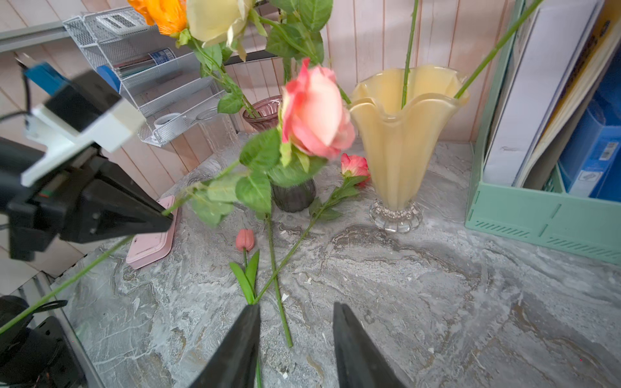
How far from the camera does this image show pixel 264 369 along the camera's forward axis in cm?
29.3

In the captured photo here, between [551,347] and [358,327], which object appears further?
[551,347]

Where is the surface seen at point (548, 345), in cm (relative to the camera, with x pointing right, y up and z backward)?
(28.1, -16.2, -24.4)

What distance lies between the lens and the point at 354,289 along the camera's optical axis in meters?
0.339

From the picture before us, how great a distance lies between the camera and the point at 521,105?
275 millimetres

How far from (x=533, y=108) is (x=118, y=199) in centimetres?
47.4

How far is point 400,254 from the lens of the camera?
360mm

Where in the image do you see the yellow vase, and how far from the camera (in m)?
(400, 151), 0.284 m

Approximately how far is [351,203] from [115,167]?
39.5 centimetres

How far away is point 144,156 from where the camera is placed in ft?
2.416

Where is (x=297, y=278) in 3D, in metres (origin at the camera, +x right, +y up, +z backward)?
(-0.002, -0.142, -0.377)

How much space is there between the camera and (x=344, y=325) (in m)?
0.078

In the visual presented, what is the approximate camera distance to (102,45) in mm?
542

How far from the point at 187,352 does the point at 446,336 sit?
366 millimetres

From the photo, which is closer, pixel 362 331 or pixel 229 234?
pixel 362 331

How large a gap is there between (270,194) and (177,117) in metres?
0.635

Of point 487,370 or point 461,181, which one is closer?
point 487,370

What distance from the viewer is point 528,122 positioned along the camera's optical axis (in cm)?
28.1
